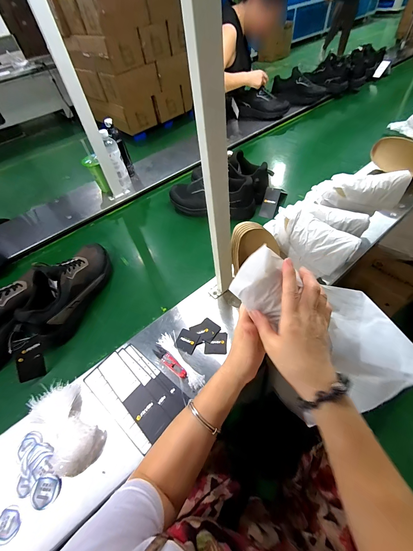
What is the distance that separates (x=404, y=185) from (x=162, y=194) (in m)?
0.794

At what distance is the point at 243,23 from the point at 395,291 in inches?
56.08

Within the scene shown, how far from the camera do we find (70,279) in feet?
2.066

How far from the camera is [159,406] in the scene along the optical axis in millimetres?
479

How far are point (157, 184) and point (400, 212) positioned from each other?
888 mm

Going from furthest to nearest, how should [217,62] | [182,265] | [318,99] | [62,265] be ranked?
[318,99], [182,265], [62,265], [217,62]

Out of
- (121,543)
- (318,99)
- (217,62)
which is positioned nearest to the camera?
(121,543)

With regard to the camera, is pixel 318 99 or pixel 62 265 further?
pixel 318 99

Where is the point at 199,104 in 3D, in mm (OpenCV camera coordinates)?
(-9, -225, 312)

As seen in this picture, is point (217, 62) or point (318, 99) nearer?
point (217, 62)

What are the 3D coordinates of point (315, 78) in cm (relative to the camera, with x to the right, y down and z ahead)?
(65.3, -118.5, 142.4)

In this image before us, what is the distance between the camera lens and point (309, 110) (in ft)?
4.234

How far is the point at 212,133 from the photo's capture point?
34.1 centimetres

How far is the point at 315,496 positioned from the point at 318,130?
1446 mm

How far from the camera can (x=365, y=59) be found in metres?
1.361

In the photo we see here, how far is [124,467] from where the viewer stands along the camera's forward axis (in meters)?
0.428

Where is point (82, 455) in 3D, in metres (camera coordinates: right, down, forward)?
(-0.224, 0.324, 0.427)

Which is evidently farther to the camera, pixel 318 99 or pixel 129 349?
pixel 318 99

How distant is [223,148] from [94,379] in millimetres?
536

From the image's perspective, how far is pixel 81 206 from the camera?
1042mm

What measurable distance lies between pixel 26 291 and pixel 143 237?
0.386 m

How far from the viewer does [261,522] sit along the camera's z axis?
421mm

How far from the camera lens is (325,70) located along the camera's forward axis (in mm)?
1381
